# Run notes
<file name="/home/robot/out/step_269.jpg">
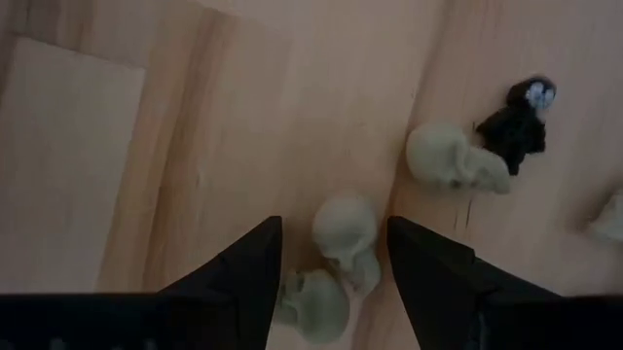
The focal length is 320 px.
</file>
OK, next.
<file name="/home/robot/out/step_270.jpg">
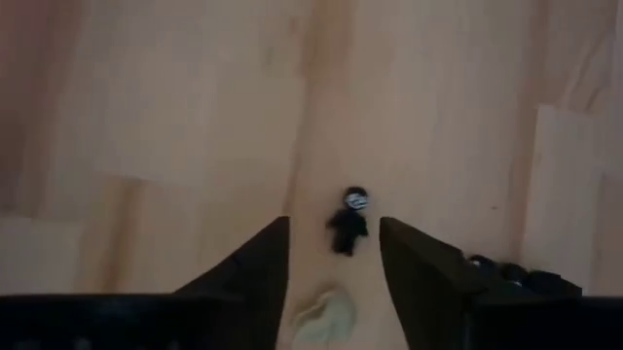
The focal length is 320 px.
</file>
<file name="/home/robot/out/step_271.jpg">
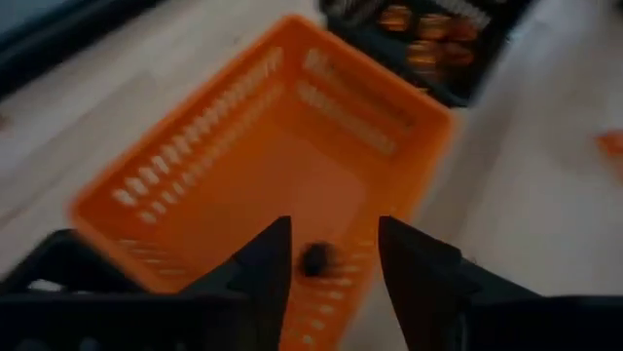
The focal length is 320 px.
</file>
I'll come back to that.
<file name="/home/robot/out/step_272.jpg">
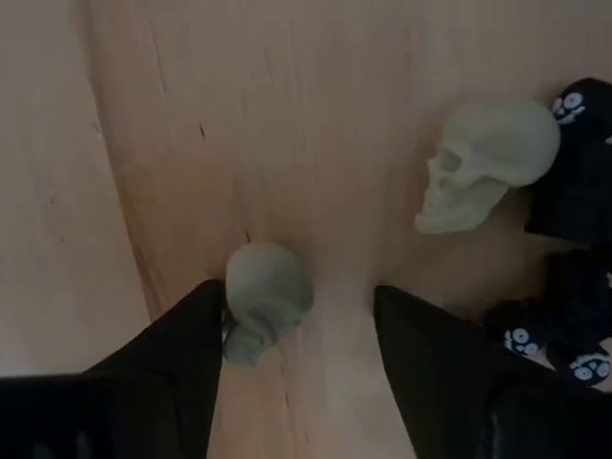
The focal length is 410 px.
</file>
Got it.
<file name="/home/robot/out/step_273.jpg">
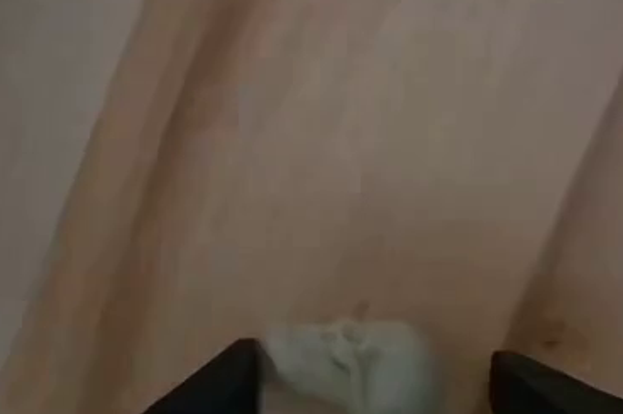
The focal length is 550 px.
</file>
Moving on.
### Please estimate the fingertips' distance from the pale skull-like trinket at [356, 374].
1.2 centimeters

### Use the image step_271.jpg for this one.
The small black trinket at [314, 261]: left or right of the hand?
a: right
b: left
b

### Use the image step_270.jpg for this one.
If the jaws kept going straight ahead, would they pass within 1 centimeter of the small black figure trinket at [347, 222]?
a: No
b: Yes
a

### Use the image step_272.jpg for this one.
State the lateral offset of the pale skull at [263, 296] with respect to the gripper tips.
1.4 centimeters left

